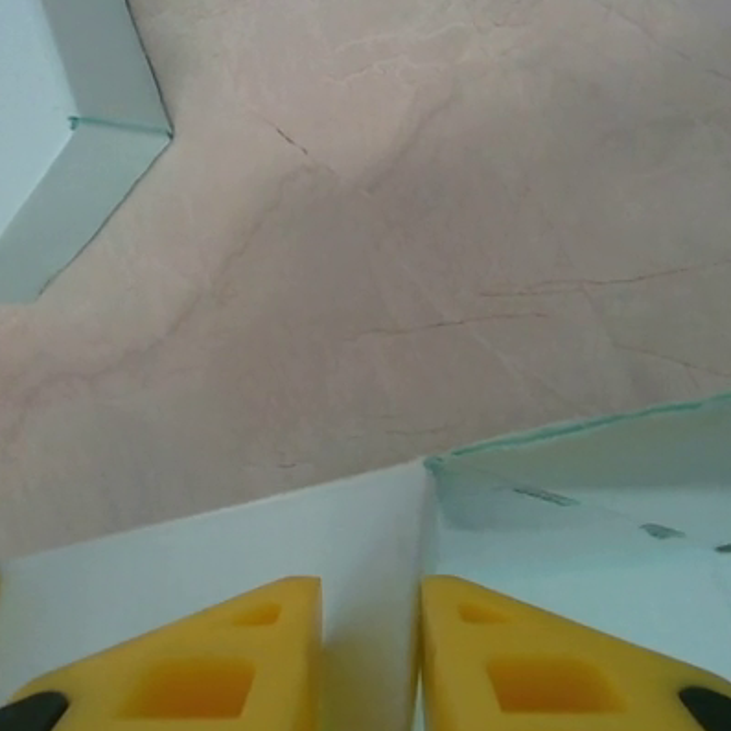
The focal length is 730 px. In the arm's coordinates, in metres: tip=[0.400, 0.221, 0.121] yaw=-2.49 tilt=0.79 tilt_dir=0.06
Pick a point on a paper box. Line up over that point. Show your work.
Paper box: pixel (698, 542)
Spot straight below the gripper: (369, 614)
Gap right in the image ~ 0.015 m
Gap up in the image ~ -0.012 m (measured in the arm's xy plane; from this camera angle, the point appears above the landing spot)
Image right, in the arm's axes = (cos(yaw), sin(yaw)) = (cos(-2.49), sin(-2.49)) = (-0.795, -0.606)
Image up, in the arm's axes = (-sin(yaw), cos(yaw)) = (0.606, -0.795)
Move = gap right * image right + gap up * image up = 0.015 * (-0.795, -0.606) + (-0.012) * (0.606, -0.795) = (-0.019, 0.000) m
Goal = tip + move = (0.400, 0.221) + (-0.019, 0.000) = (0.381, 0.221) m
Distance to move = sqrt((-0.019)**2 + 0.000**2) = 0.019 m
Already lined up (within 0.02 m)? 0.019 < 0.02, so yes
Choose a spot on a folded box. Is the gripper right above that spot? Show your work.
Folded box: pixel (35, 127)
Spot straight below the gripper: (369, 614)
Gap right in the image ~ -0.217 m
Gap up in the image ~ 0.109 m
Image right, in the arm's axes = (cos(yaw), sin(yaw)) = (cos(-2.49), sin(-2.49)) = (-0.795, -0.606)
Image up, in the arm's axes = (-sin(yaw), cos(yaw)) = (0.606, -0.795)
Move = gap right * image right + gap up * image up = -0.217 * (-0.795, -0.606) + 0.109 * (0.606, -0.795) = (0.239, 0.045) m
Goal = tip + move = (0.400, 0.221) + (0.239, 0.045) = (0.639, 0.266) m
Distance to move = sqrt(0.239**2 + 0.045**2) = 0.243 m
Lined up (within 0.02 m)? 0.243 >= 0.02, so no
